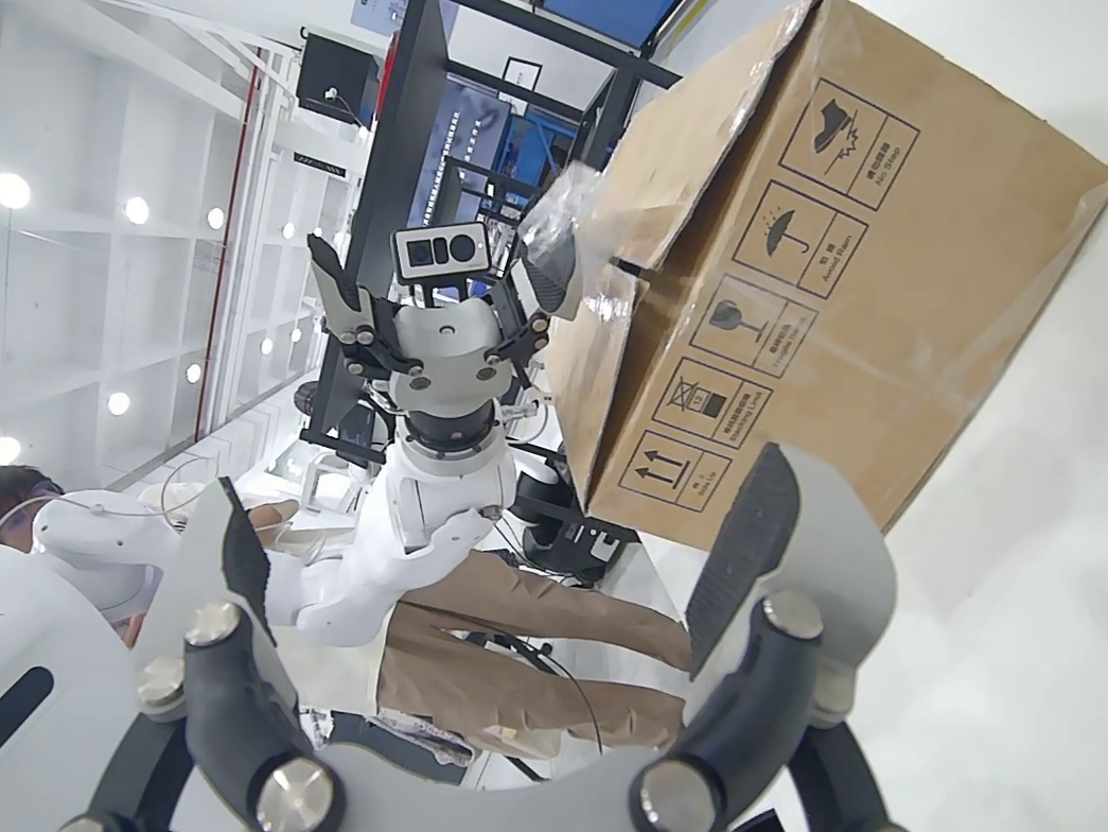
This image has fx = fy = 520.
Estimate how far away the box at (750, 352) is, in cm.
22.3
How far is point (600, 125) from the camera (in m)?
0.815
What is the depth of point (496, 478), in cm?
39.7
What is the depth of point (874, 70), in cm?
18.3
